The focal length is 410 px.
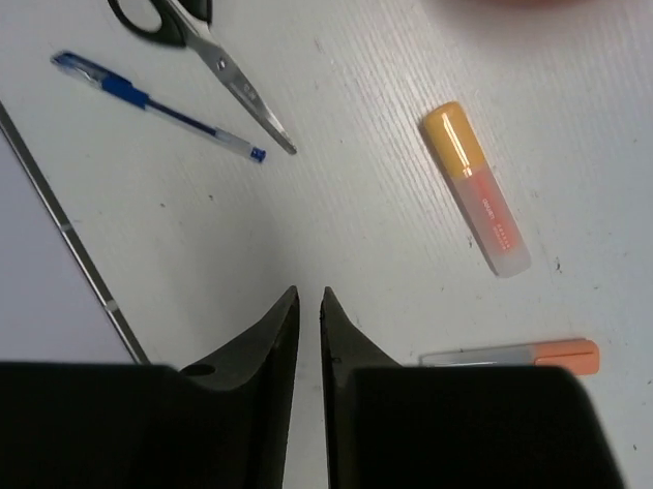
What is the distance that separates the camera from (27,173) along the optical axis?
0.280 m

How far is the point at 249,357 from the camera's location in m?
0.084

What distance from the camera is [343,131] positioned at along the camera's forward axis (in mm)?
264

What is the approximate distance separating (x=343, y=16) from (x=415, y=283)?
0.585ft

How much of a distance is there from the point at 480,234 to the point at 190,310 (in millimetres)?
206

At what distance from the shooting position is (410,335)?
0.284 m

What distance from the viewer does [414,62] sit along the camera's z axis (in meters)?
0.254

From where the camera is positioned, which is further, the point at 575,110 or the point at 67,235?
the point at 67,235

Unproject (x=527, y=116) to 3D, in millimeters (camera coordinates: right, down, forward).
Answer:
(127, -81, 255)

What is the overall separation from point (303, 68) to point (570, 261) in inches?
8.52

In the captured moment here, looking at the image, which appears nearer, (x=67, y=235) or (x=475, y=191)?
(x=475, y=191)

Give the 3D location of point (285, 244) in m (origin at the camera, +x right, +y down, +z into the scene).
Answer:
(-0.028, 0.000, 0.279)

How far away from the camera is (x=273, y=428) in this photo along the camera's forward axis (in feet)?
0.287

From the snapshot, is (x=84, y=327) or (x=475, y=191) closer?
(x=475, y=191)

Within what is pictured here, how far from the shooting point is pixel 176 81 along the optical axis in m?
0.265

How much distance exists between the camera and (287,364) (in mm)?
114

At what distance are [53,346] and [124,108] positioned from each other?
0.605 feet

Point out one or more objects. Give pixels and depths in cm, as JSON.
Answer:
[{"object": "white-orange tube", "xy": [512, 355], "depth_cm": 27.5}]
